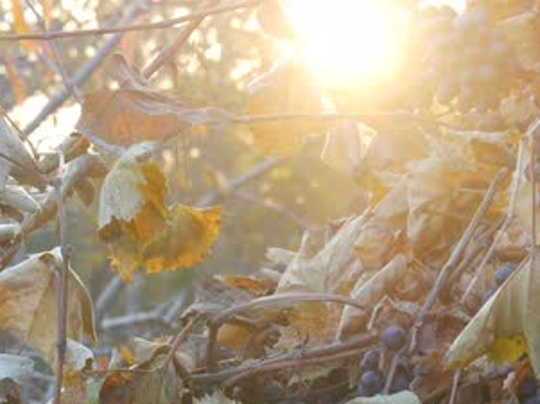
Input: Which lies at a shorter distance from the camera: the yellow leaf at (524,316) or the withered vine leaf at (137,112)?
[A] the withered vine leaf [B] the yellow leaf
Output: B
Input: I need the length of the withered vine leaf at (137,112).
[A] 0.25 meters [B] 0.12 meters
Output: B
